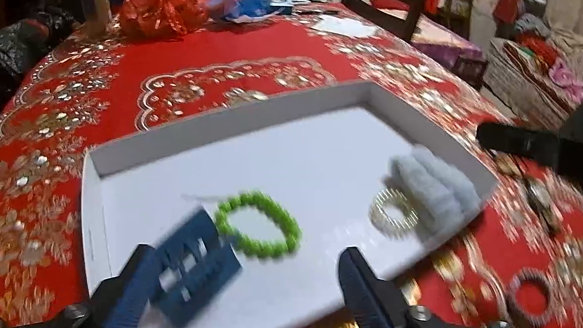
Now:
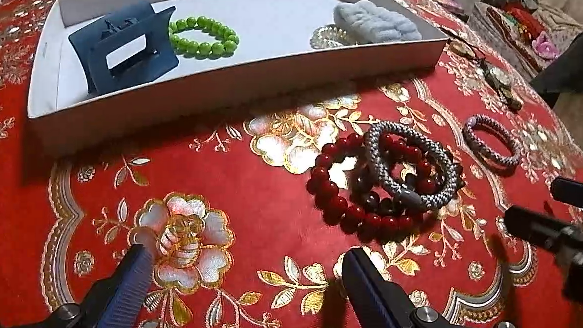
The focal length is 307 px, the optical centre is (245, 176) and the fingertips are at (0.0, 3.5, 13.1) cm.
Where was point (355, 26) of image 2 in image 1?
[416, 193]
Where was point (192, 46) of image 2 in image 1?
[253, 246]
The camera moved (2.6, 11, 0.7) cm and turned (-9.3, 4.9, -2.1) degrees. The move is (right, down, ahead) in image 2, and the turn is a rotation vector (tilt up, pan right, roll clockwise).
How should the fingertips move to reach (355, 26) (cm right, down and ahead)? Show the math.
Same point in image 1: (416, 193)
Lens distortion: too large to triangulate
Estimated depth ≈ 23.1 cm
Right of the camera ≈ 9.6 cm
Down from the camera ≈ -13.0 cm
From the fingertips = (right, down, depth) − fingertips = (9.6, -13.0, 23.1) − (0.0, 3.5, 13.1) = (9.6, -16.5, 10.0) cm
Between the fingers? no
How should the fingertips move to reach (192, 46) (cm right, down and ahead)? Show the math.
Same point in image 1: (253, 246)
Lens distortion: too large to triangulate
Estimated depth ≈ 21.1 cm
Right of the camera ≈ -3.9 cm
Down from the camera ≈ -9.7 cm
From the fingertips = (right, down, depth) − fingertips = (-3.9, -9.7, 21.1) − (0.0, 3.5, 13.1) = (-3.9, -13.2, 8.0) cm
Between the fingers? no
